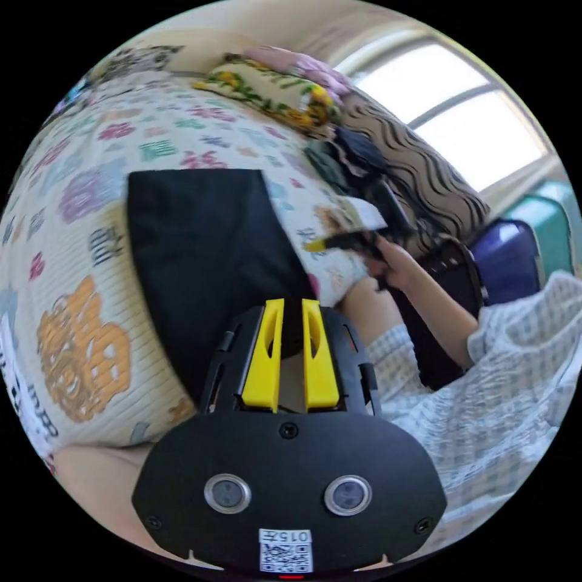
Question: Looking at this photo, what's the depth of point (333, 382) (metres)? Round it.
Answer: The depth is 0.07 metres.

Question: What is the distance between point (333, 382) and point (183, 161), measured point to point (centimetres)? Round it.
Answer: About 52 centimetres, straight-line.

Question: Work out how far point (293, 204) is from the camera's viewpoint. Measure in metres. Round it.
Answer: 0.46 metres.

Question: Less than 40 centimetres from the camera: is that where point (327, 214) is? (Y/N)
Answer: N

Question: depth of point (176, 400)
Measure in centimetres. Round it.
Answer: 19 centimetres, roughly.

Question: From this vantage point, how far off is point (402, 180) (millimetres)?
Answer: It's roughly 738 millimetres from the lens.

